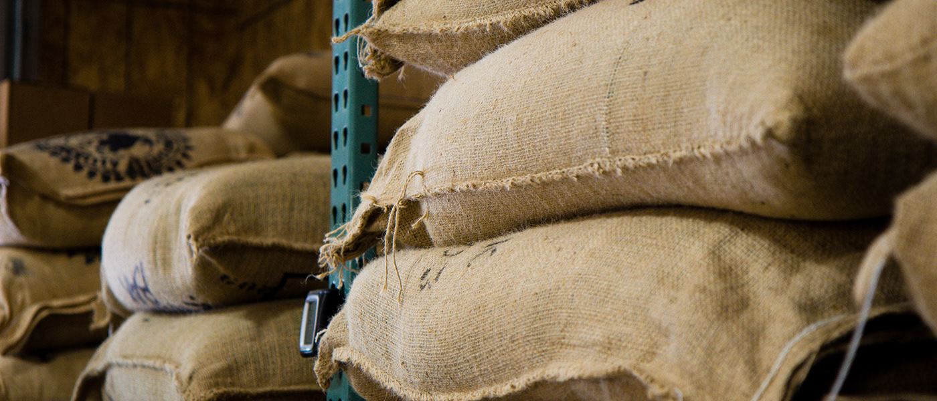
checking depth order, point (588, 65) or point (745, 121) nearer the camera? Point (745, 121)
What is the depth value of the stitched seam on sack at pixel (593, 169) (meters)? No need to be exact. Around 1.4 metres
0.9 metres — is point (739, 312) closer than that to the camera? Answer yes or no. No
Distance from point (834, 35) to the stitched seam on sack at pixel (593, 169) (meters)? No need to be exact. Around 0.4 metres
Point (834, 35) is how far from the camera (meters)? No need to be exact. Around 1.3 metres
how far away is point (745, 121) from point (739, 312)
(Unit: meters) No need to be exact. Around 0.2 metres
